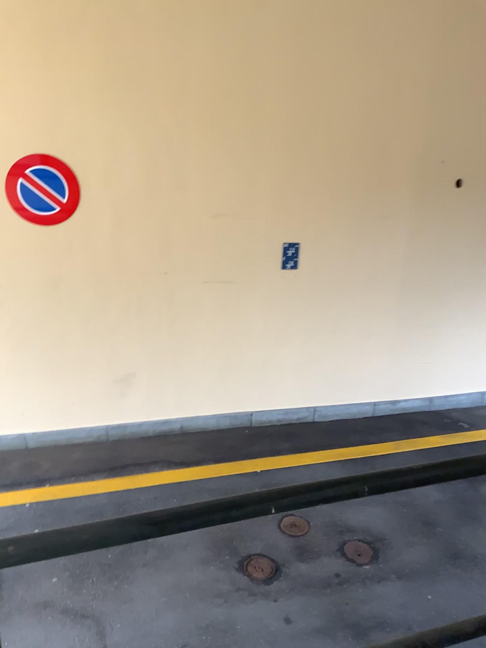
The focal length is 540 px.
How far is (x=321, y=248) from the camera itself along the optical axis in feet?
14.8

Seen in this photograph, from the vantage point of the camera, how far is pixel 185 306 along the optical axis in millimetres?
4352

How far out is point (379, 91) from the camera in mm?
4195

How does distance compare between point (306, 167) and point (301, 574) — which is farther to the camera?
point (306, 167)

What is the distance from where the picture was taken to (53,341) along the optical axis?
417 centimetres

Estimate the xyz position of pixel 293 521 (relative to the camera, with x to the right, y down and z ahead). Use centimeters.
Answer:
(35, 139, 364)

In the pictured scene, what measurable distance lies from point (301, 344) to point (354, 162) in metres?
1.59

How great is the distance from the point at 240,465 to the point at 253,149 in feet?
8.22

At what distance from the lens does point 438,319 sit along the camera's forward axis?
4926mm

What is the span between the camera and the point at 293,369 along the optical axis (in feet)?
15.7

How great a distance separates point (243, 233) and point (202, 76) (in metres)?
1.18

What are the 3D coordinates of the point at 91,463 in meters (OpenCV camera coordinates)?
(-1.18, 1.14, 4.19)

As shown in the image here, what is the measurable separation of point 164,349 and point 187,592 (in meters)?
1.93

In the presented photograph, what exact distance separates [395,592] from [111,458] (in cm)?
231

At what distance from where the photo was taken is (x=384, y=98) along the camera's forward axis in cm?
422

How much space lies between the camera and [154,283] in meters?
4.23

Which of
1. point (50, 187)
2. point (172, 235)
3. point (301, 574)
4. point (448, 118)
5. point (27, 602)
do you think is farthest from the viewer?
point (448, 118)

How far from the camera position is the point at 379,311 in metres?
4.80

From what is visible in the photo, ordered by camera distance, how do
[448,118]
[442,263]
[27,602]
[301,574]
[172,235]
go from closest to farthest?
[27,602], [301,574], [172,235], [448,118], [442,263]

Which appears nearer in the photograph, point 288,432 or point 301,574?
point 301,574

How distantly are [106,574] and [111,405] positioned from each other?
5.10 ft

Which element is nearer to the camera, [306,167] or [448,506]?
[448,506]

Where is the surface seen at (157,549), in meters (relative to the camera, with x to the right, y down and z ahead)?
(-0.54, 1.46, 3.37)
